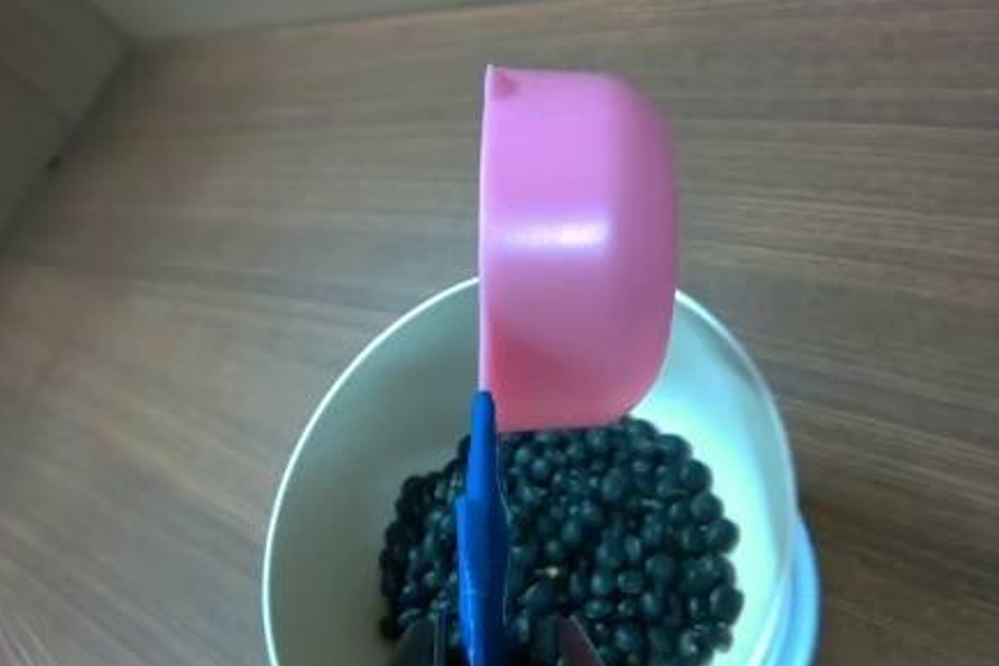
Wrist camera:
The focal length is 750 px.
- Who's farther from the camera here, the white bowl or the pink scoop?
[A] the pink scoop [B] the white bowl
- B
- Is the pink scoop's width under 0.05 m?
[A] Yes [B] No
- A
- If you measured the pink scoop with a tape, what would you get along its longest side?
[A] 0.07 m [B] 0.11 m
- A
